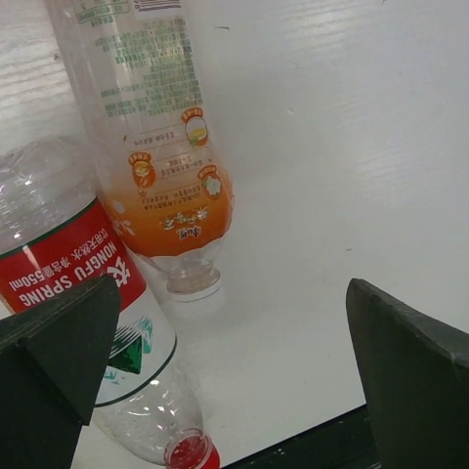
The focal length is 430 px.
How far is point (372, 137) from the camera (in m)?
0.291
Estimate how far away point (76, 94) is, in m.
0.187
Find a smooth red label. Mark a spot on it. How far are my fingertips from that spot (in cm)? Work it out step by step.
Where the fingertips would meet: at (230, 286), depth ~ 14.9 cm
Smooth red label: at (78, 253), depth ~ 18.8 cm
Ahead = object depth - fingertip depth = 18.8 - 14.9 = 3.9 cm
Right of the fingertips ~ -6.9 cm
Down from the fingertips ~ -1.0 cm
Distance = sqrt(ahead**2 + right**2 + down**2) = sqrt(3.9**2 + (-6.9)**2 + (-1.0)**2) = 8.0 cm
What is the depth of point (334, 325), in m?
0.325
